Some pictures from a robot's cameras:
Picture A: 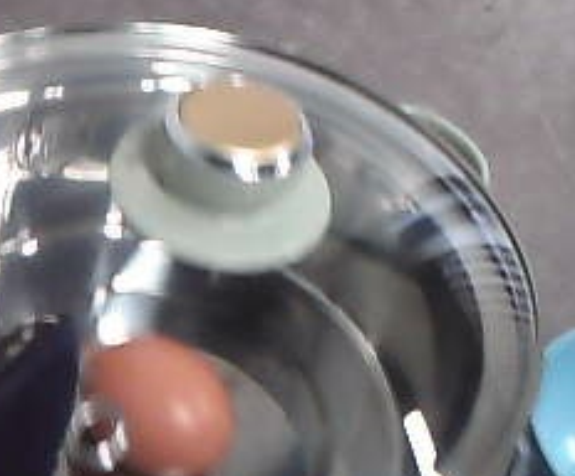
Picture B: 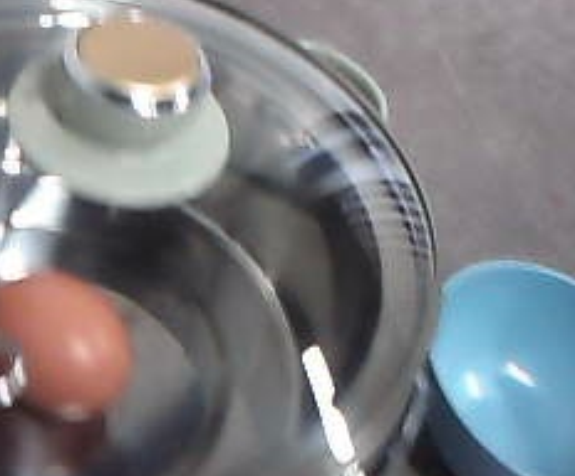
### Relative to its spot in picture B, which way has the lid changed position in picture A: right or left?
right

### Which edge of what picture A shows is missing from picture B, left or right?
left

